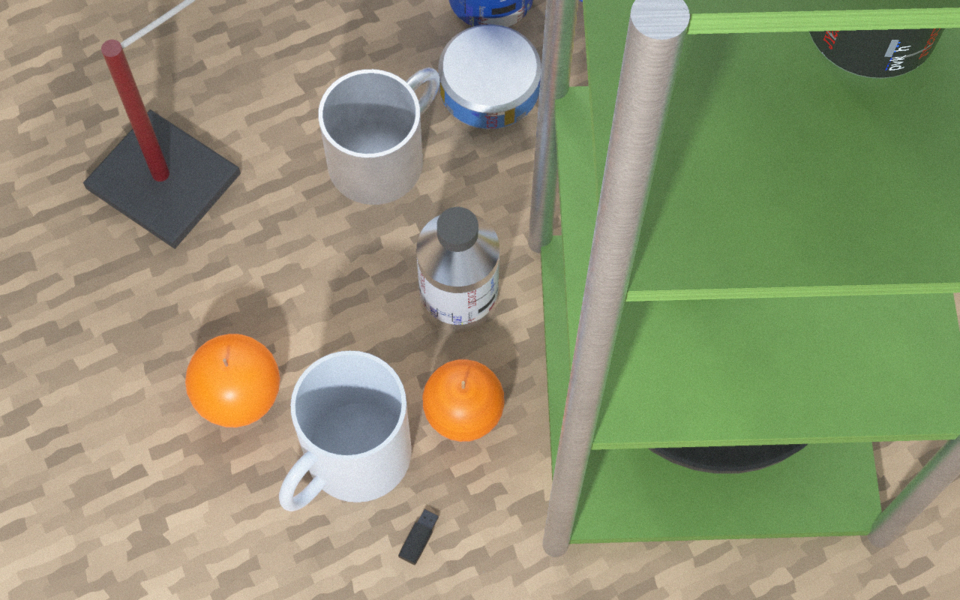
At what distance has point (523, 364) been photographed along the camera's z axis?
3.918ft

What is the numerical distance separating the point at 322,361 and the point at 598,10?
15.73 inches

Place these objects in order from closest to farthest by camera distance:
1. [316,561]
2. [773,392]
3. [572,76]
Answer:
[773,392], [316,561], [572,76]

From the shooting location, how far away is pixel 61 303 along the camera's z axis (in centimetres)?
121.3

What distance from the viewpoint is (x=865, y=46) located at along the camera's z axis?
0.73 metres

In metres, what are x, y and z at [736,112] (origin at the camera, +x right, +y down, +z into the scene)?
(0.125, -0.092, 0.751)

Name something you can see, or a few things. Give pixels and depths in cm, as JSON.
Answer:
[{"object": "can", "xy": [489, 76], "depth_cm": 125.7}, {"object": "bottle", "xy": [458, 270], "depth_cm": 111.8}]

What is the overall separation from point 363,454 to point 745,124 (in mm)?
418

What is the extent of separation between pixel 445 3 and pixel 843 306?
52.1 cm

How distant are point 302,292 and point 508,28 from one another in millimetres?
282

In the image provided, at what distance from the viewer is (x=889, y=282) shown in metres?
0.71

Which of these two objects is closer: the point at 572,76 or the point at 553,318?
the point at 553,318

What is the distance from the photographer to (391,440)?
1059 millimetres

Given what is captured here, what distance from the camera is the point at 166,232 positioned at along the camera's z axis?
1.22 meters

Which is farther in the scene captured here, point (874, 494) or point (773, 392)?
point (874, 494)

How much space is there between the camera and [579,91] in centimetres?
101.7

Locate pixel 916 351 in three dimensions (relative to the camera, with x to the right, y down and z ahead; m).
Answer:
(0.269, 0.032, 0.944)

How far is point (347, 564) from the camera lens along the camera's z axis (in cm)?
113.1
